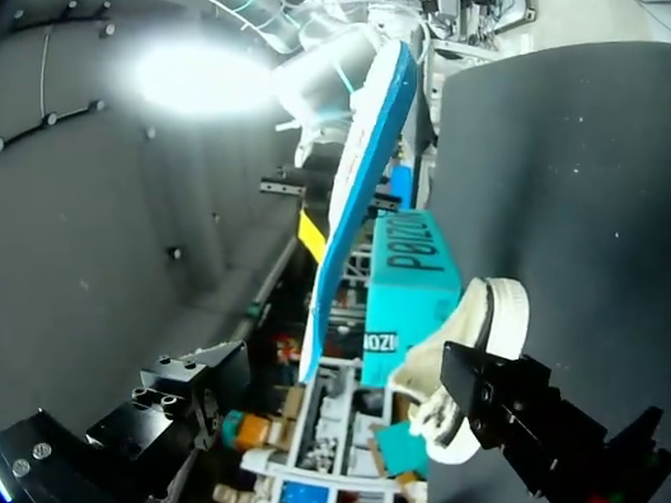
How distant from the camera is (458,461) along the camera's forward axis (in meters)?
0.242

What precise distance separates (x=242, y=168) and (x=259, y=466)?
12.897ft

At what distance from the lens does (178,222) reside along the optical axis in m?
2.839

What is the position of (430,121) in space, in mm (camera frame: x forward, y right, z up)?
(1115, 446, 622)

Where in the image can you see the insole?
(367,159)

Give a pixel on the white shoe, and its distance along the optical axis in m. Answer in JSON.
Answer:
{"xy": [470, 335], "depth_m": 0.234}

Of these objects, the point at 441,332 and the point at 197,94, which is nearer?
the point at 441,332

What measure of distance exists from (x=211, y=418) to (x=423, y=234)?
0.577 m

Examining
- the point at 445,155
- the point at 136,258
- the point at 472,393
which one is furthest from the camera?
the point at 136,258

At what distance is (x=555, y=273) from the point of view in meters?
0.163

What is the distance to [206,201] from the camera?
10.473 feet

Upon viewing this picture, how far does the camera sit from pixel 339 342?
2759 millimetres

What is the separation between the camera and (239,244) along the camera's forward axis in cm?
425.8

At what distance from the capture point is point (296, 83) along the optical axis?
0.962 ft

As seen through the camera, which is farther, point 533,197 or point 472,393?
point 533,197

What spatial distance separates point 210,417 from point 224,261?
4.040m

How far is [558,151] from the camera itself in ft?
0.508

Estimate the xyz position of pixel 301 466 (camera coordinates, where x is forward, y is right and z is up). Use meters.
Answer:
(1.596, -0.280, -1.686)

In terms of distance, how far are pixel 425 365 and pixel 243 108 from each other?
4349mm
